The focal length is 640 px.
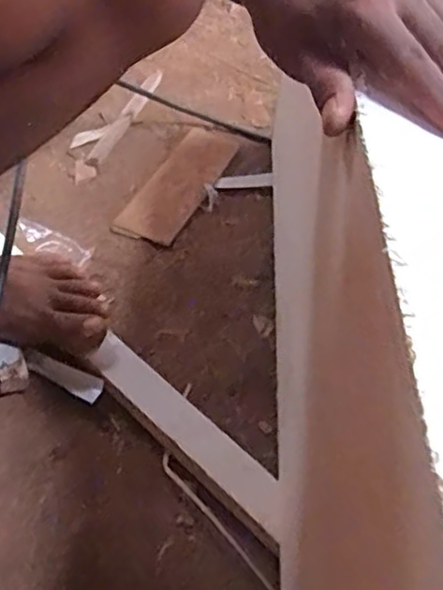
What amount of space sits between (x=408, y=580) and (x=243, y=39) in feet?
2.742

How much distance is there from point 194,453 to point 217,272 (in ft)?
0.651

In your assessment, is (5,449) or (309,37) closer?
(309,37)

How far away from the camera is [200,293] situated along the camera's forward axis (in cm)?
62.4

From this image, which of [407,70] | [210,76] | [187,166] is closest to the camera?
[407,70]

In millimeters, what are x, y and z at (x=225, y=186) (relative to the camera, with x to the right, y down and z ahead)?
(4, -128, 736)

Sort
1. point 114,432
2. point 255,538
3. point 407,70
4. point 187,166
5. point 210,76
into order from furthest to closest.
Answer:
point 210,76, point 187,166, point 114,432, point 255,538, point 407,70

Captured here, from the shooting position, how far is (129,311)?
0.603 metres

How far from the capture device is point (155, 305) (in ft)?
2.003

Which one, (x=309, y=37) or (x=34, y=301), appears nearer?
(x=309, y=37)

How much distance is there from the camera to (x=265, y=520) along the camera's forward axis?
0.470 m

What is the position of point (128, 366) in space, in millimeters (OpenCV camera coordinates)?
(-78, 56, 543)

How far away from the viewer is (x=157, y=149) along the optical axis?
76.6 cm

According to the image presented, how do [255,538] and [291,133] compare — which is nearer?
[255,538]

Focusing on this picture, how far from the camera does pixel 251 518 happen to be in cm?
47.4

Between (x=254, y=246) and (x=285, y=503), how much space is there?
271 millimetres

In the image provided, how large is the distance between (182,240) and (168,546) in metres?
0.303

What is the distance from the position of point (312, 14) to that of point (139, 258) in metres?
0.381

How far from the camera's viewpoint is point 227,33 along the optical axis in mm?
1027

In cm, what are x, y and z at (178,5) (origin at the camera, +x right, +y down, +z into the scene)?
(-1.9, -13.4, 27.7)

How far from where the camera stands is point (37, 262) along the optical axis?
1.882 ft

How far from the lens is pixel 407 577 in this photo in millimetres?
382

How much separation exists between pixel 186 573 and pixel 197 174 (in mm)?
422
